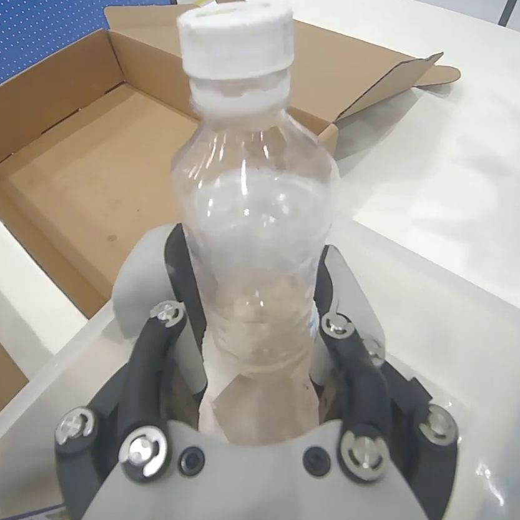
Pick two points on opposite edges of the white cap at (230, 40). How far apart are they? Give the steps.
Actual span: about 3.0 cm
Edges: (180, 45), (292, 36)
Span in the image = sqrt((292 - 180)^2 + (45 - 36)^2) = 112 px
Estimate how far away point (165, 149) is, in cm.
32.3
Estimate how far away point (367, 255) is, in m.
0.245
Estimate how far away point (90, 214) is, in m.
0.285
